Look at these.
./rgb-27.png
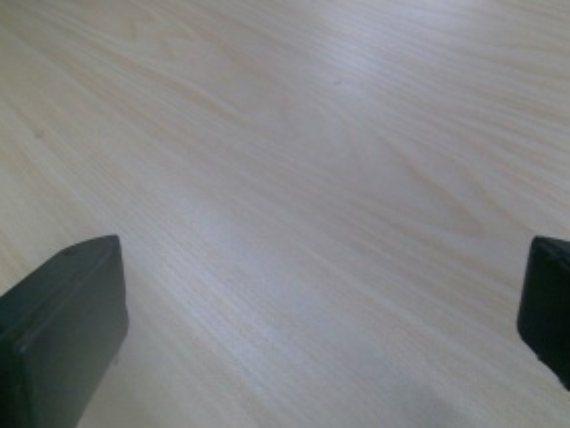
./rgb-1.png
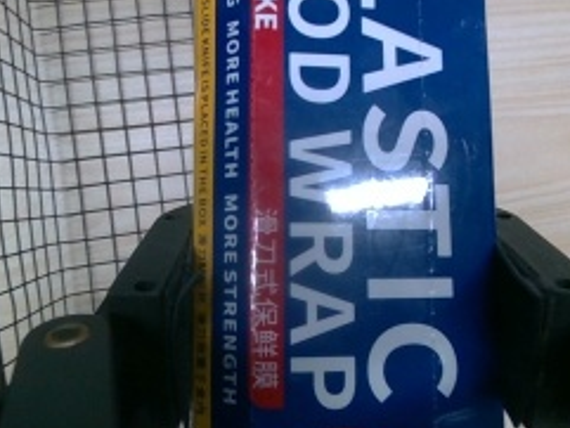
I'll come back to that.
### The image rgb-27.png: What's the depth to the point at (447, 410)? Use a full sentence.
The range from the camera to the point at (447, 410) is 5.2 inches.

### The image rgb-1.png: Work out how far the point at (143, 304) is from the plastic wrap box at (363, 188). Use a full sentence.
The point at (143, 304) and the plastic wrap box at (363, 188) are 1.5 inches apart.

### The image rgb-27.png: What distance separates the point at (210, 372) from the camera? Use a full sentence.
Seen from the camera, the point at (210, 372) lies at a depth of 5.8 inches.

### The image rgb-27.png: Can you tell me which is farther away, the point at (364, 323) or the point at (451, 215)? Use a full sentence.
Ranking the point at (364, 323) and the point at (451, 215) by depth, the farther comes out as the point at (451, 215).

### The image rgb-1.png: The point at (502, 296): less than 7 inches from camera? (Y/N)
Y.

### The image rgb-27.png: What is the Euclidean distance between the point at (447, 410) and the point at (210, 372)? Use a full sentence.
The segment joining the point at (447, 410) and the point at (210, 372) has a length of 3.0 inches.

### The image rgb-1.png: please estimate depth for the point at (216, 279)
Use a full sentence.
From the look of it, the point at (216, 279) is 3.1 inches from the camera.

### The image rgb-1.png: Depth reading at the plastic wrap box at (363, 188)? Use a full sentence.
The camera sees the plastic wrap box at (363, 188) at a depth of 3.2 inches.

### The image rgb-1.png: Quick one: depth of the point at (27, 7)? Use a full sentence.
The distance from the camera to the point at (27, 7) is 9.6 inches.

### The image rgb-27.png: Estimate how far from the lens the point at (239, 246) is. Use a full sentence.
The depth at the point at (239, 246) is 7.0 inches.

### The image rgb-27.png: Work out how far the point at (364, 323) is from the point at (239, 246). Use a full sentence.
distance from the point at (364, 323) to the point at (239, 246) is roughly 2.3 inches

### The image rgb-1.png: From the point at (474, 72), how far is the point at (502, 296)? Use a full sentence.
Measured point to point, the point at (474, 72) and the point at (502, 296) are 1.5 inches apart.

